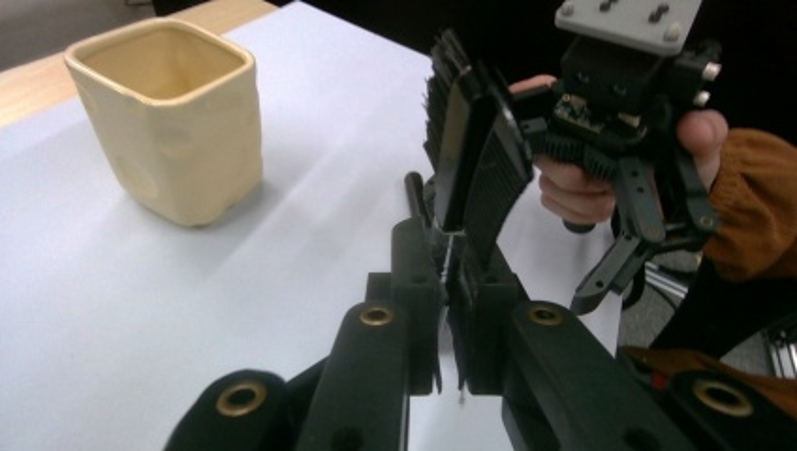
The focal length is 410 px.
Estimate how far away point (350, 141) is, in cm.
39.3
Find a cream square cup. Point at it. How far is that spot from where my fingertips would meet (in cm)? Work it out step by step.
Where the fingertips would meet: at (433, 253), depth ≈ 11.4 cm
Cream square cup: at (162, 76), depth ≈ 28.4 cm
Ahead = object depth - fingertip depth = 28.4 - 11.4 = 17.0 cm
Right of the fingertips ≈ -17.6 cm
Down from the fingertips ≈ -11.3 cm
Total distance = sqrt(ahead^2 + right^2 + down^2) = sqrt(17.0^2 + (-17.6)^2 + (-11.3)^2) = 27.0 cm
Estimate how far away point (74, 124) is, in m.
0.34
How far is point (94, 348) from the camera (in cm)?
23.0
